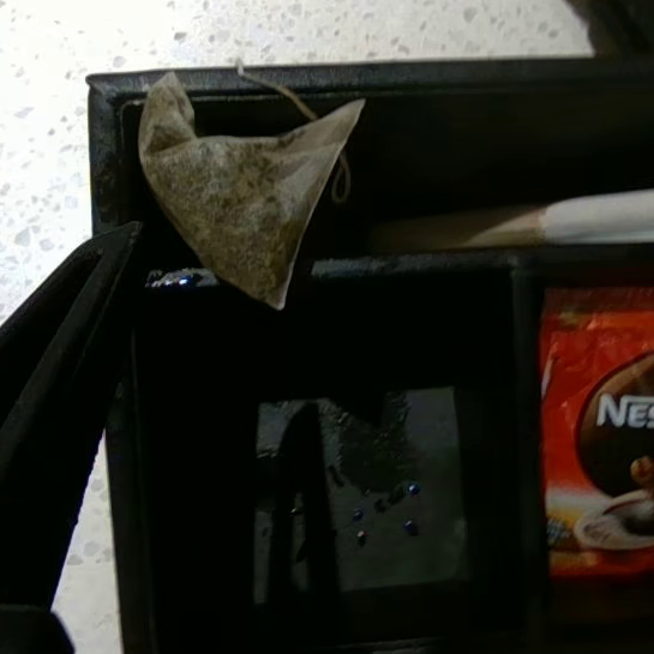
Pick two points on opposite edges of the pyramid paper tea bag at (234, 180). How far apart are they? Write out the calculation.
Real span: about 3.2 cm
Endpoints: (139, 154), (316, 204)
Span in the image = sqrt((316 - 139)^2 + (204 - 154)^2) = 184 px
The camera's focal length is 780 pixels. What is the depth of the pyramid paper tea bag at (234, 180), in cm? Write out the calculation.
Distance from the camera = focal length * real span / span in the image = 780 * 3.2 / 184 = 13.6 cm
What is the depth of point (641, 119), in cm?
16.2
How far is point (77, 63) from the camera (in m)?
0.240
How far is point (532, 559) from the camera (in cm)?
15.4
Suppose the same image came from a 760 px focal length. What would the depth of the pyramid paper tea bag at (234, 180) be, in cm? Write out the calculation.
Distance from the camera = focal length * real span / span in the image = 760 * 3.2 / 184 = 13.2 cm
